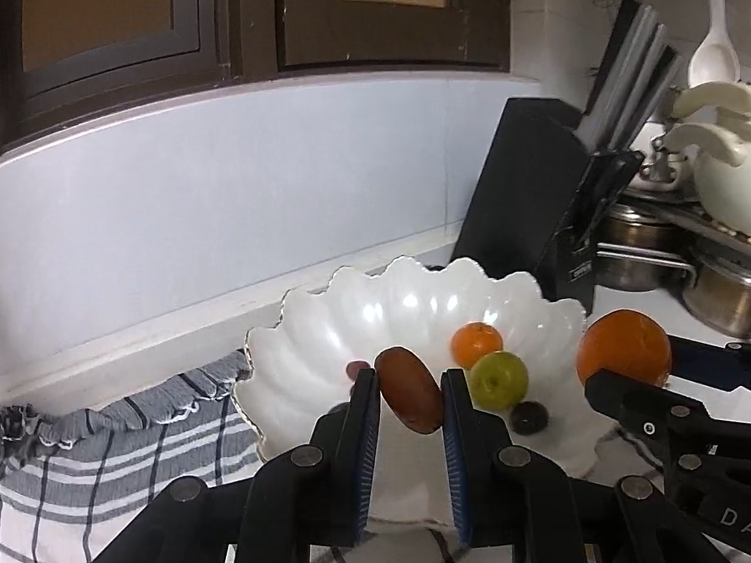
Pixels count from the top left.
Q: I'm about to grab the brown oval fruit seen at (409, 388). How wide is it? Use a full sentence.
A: The physical width of the brown oval fruit seen at (409, 388) comes out to 16 mm.
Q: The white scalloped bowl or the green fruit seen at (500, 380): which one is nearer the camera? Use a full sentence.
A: Out of the white scalloped bowl and the green fruit seen at (500, 380), closest to the camera is the green fruit.
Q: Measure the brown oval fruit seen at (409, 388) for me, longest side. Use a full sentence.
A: Taking its longest dimension, the brown oval fruit seen at (409, 388) measures about 30 mm.
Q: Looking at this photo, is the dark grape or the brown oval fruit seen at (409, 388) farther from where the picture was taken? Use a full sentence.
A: Of the dark grape and the brown oval fruit seen at (409, 388), the one sitting further away is the dark grape.
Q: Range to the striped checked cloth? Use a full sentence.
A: Looking through the camera, the striped checked cloth is about 246 mm away.
